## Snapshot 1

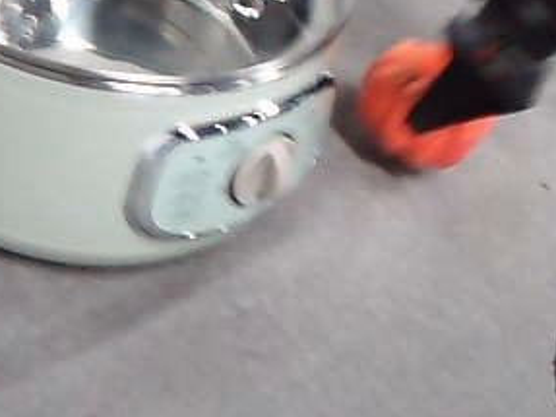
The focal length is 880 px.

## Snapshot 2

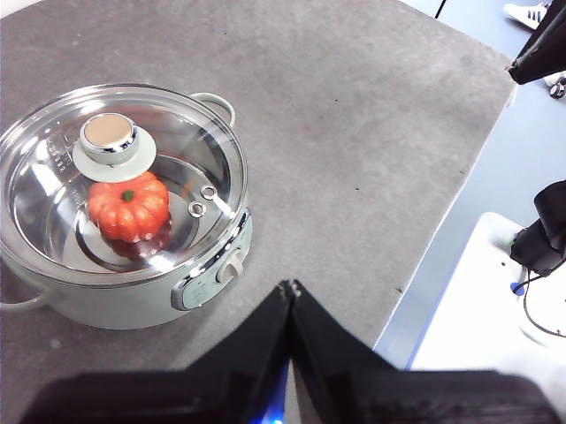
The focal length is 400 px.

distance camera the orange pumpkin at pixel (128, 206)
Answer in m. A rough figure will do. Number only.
0.41
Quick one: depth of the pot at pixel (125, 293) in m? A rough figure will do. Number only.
0.35
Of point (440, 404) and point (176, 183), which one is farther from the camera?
point (176, 183)
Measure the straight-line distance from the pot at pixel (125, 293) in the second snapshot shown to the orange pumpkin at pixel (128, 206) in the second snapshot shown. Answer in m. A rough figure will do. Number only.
0.10
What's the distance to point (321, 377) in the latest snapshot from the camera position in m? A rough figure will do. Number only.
0.08
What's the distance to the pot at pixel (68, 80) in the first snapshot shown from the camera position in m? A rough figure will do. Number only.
0.34
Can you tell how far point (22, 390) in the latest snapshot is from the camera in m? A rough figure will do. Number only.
0.41
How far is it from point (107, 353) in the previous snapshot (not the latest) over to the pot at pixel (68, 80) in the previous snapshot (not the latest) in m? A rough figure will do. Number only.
0.15
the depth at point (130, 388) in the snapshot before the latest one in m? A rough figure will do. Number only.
0.42
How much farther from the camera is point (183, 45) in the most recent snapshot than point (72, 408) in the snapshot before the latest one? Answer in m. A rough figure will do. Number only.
0.31
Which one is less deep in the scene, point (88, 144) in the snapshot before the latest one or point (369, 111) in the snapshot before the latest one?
point (88, 144) in the snapshot before the latest one
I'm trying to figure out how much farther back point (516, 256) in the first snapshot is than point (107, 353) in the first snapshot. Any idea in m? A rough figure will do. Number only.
0.11
